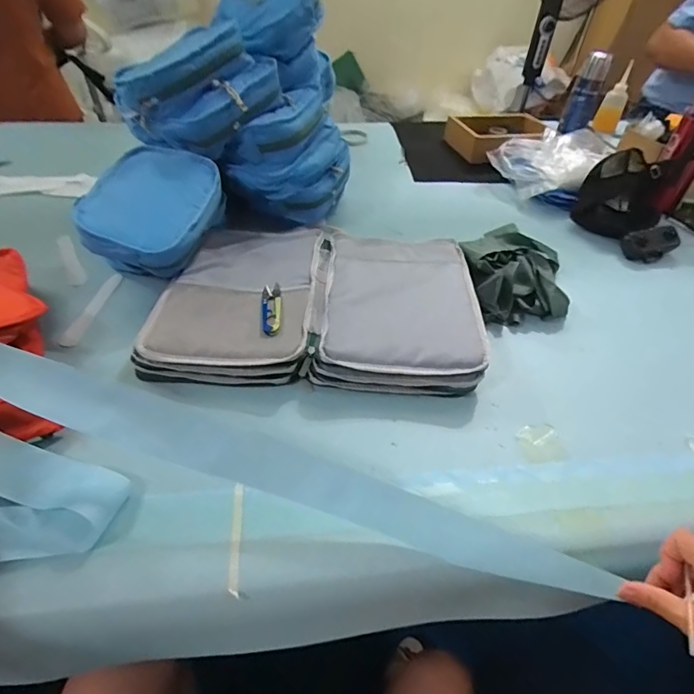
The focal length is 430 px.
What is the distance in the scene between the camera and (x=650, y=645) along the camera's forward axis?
0.718 meters

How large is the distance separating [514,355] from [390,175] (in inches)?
22.24

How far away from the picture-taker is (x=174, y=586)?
40.3 centimetres

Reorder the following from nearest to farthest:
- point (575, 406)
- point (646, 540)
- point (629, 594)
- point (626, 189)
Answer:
1. point (629, 594)
2. point (646, 540)
3. point (575, 406)
4. point (626, 189)

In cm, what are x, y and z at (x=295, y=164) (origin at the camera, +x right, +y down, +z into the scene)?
(-9.0, -31.7, 74.4)

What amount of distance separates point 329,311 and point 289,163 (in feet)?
0.994

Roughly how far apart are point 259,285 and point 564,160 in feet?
2.310

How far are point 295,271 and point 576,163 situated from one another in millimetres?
638

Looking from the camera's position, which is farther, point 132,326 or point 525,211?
point 525,211

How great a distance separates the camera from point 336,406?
21.81 inches

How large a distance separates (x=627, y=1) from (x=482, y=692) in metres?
2.217

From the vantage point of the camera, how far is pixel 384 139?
3.696 feet

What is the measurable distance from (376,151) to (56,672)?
3.582 feet

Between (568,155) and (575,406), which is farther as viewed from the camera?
(568,155)

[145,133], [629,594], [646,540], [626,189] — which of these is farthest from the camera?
[626,189]

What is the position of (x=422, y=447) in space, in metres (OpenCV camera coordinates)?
(0.093, 0.123, 0.525)

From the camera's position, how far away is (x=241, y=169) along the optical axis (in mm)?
742

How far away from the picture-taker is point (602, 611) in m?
0.789

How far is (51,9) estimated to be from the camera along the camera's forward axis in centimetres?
106.4

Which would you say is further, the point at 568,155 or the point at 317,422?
the point at 568,155

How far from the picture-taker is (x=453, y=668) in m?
0.545

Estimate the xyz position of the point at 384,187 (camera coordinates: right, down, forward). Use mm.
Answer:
(83, -359, 966)

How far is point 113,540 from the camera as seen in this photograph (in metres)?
0.422
